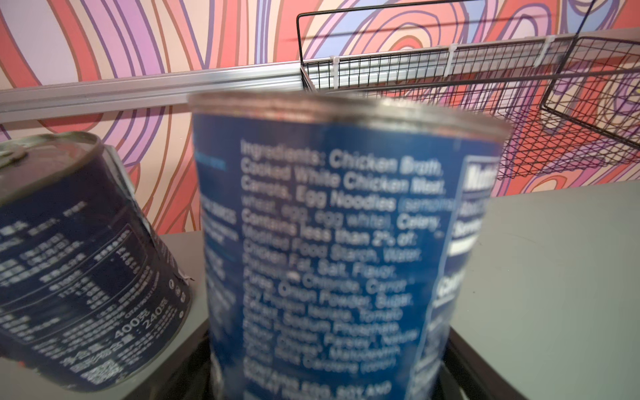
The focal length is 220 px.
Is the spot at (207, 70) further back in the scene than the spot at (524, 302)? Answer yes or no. Yes
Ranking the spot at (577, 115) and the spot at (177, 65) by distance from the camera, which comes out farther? spot at (577, 115)
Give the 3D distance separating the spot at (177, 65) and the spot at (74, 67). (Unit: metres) 0.116
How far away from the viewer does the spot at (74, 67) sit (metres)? 0.273
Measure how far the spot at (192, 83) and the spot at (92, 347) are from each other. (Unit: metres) 0.267
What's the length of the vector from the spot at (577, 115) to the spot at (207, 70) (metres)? 0.619
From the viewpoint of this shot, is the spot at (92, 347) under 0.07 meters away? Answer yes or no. No
